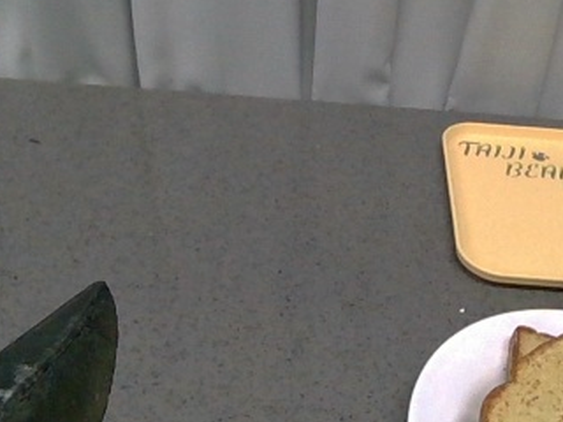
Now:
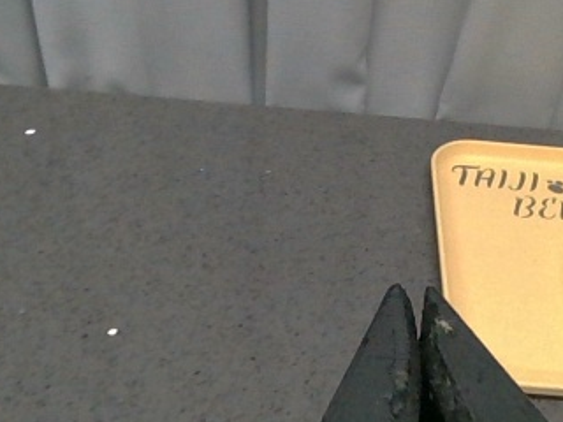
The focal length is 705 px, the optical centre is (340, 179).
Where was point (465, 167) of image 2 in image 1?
[468, 143]
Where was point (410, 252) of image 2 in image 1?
[428, 198]
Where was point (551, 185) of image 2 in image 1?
[535, 155]
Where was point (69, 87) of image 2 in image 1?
[156, 87]
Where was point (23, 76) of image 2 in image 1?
[121, 79]
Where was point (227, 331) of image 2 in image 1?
[298, 246]
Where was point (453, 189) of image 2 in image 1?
[459, 159]
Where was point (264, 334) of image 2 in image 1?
[325, 248]
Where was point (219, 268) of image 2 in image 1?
[287, 207]
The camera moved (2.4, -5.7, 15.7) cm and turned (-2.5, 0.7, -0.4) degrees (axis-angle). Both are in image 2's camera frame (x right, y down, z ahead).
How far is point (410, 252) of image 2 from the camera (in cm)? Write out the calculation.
Same point in image 1: (428, 198)
Lens distortion: small
Corrected for the turn = (428, 198) rotated by (2.5, -0.7, 0.4) degrees = (419, 168)
Shift in y = 168 - 252 = -84 px
Pixels from centre = 168 - 179 = -11 px
Depth = (focal length * move down - pixels from centre * move ahead) / shift = (705 * (-5.7) - (-11) * 15.7) / (-84) = (-4018.5 - (-172.7)) / (-84) = -3845.8 / (-84) = 45.8 cm
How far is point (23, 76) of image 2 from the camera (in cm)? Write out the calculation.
Same point in image 1: (121, 79)
Lens distortion: small
Corrected for the turn = (121, 79) rotated by (2.5, -0.7, 0.4) degrees = (111, 45)
Shift in x = 111 - 23 = 88 px
Pixels from centre = 111 - 340 = -229 px
Depth = (focal length * move right - pixels from centre * move ahead) / shift = (705 * 2.4 - (-229) * 15.7) / 88 = (1692 - (-3595.3)) / 88 = 5287.3 / 88 = 60.1 cm
